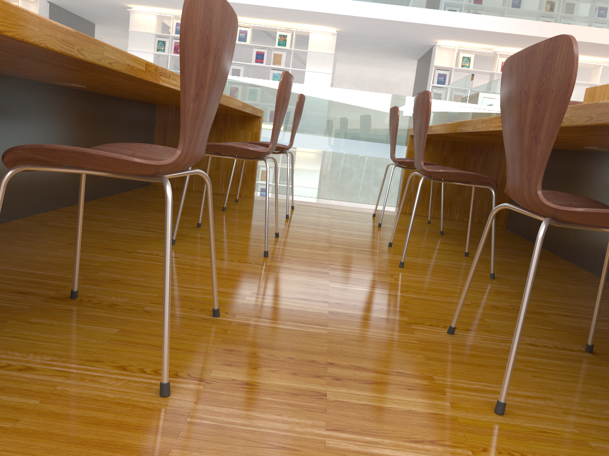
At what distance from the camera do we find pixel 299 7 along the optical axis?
7998 mm

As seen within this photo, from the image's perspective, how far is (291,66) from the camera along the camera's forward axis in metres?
9.35

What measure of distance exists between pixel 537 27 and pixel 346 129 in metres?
5.70

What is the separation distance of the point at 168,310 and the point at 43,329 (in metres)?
0.39

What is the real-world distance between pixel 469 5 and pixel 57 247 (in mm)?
7825

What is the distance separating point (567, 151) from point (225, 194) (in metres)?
2.15

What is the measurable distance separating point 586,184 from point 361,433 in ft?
7.27

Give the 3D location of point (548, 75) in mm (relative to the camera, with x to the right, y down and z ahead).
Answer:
(444, -279, 962)

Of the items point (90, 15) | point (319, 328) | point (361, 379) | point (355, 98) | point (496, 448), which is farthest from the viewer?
point (90, 15)

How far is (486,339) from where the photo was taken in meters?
1.38

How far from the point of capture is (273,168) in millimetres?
3773

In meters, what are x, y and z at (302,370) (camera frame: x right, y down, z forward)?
(0.00, 0.29, 1.06)

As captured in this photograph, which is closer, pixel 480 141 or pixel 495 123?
pixel 495 123

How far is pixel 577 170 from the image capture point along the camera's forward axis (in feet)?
8.84

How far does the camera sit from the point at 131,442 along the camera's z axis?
764 mm

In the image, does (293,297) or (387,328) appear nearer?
(387,328)

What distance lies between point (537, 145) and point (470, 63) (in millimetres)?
8975

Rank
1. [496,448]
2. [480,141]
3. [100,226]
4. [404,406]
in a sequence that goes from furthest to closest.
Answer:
[480,141] → [100,226] → [404,406] → [496,448]

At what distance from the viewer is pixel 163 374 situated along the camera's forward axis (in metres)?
0.90

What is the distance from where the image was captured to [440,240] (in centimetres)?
285

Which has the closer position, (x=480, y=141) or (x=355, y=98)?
(x=480, y=141)

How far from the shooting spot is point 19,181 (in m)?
2.10

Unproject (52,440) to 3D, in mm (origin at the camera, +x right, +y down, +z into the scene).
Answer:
(-357, 302, 748)
